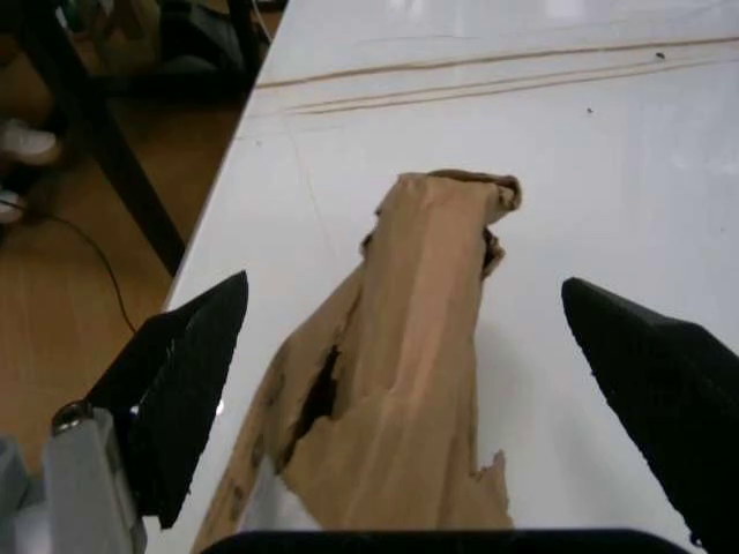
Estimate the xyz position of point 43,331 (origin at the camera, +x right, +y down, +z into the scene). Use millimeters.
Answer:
(-1031, 131, 1168)

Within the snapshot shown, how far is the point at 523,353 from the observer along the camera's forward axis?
181 mm

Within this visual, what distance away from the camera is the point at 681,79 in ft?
0.836

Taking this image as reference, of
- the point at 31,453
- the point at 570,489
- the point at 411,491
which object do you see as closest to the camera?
the point at 411,491

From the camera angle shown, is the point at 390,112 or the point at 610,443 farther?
the point at 390,112

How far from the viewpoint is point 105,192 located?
1432 mm

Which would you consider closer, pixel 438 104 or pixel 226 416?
pixel 226 416

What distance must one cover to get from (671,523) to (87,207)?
175.3cm

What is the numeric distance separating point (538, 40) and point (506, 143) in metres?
0.095

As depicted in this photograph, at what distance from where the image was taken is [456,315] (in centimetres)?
8.6

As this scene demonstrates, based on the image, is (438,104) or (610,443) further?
(438,104)

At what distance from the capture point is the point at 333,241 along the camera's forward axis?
0.727 feet

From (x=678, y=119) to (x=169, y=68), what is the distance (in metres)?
1.691

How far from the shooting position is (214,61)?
147.8 cm

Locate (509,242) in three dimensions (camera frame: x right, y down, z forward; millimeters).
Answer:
(80, -14, 210)

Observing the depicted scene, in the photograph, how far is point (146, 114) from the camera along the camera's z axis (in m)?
1.622

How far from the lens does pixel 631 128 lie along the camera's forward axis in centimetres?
23.9

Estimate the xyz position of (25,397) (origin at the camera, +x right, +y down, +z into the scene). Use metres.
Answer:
(-0.997, 0.264, 1.072)

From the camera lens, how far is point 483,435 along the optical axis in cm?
16.6

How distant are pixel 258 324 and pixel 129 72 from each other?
71.99 inches

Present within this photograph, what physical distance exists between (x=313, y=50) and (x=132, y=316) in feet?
3.677

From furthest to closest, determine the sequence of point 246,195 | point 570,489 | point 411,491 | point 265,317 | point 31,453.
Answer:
point 31,453
point 246,195
point 265,317
point 570,489
point 411,491

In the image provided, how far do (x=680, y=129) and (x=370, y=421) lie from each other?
0.877ft
